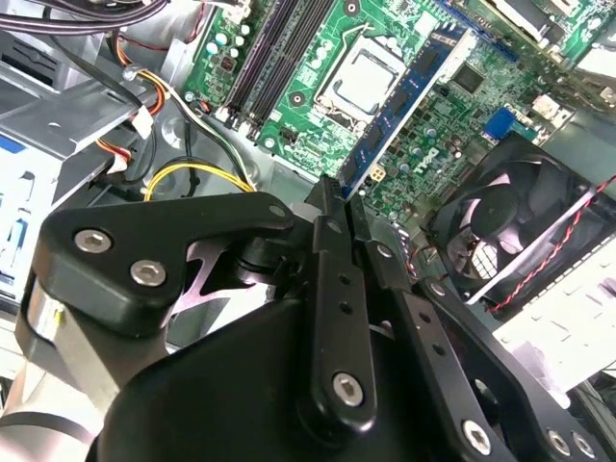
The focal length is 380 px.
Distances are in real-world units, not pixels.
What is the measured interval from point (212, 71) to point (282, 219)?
0.223 metres

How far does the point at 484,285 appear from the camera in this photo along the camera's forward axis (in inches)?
8.58

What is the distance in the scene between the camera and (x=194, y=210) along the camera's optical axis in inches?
3.77

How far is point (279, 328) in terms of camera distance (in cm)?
7.9

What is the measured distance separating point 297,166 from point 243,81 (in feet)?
0.274

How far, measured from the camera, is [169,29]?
28.9cm

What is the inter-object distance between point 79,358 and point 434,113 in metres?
0.302

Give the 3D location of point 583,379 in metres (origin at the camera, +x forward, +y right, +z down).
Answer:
(0.503, 0.369, 0.202)

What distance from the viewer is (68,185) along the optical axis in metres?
0.230

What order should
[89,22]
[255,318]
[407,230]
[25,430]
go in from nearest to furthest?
1. [255,318]
2. [89,22]
3. [407,230]
4. [25,430]

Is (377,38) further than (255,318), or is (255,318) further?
(377,38)

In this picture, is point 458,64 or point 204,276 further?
point 458,64

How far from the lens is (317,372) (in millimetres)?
63

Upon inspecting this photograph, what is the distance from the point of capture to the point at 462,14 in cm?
25.8

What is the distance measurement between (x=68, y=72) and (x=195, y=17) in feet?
0.363

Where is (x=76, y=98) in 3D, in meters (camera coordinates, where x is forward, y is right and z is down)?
(0.218, -0.133, -0.075)

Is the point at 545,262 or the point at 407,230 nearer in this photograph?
the point at 545,262

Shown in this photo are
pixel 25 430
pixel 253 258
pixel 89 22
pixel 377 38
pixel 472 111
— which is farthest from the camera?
pixel 25 430

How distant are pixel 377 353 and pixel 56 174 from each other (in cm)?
17.3

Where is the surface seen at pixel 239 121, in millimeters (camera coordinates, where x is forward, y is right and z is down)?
(301, -53, -85)

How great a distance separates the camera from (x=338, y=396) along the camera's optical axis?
0.200ft

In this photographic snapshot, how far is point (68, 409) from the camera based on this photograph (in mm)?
405

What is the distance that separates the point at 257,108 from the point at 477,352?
9.93 inches
